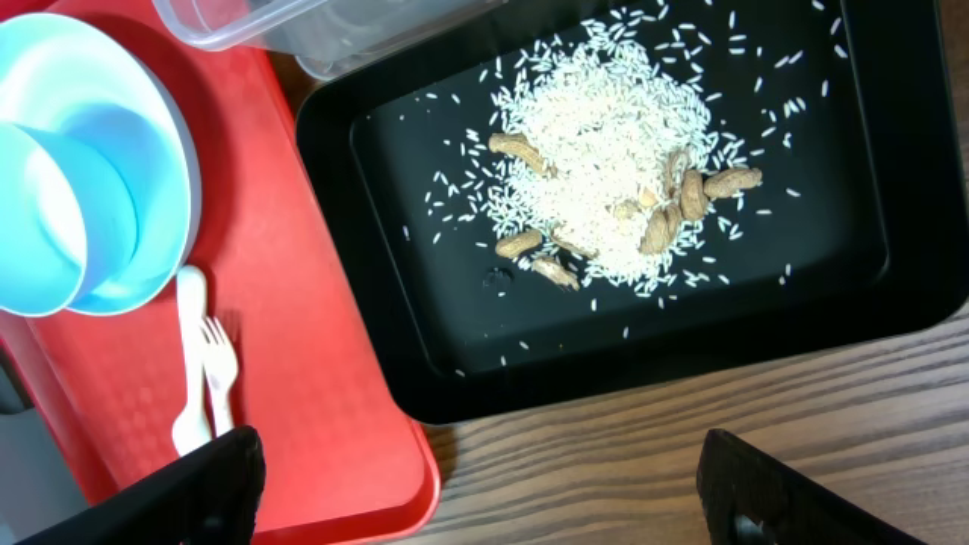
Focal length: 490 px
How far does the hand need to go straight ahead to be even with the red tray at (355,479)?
~17 cm
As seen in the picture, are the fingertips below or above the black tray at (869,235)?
below
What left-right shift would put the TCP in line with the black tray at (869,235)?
right: 19 cm
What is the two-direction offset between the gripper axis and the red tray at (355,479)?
left: 9 cm; down: 20 cm
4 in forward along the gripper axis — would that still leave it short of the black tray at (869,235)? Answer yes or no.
yes
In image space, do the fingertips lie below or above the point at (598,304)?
below
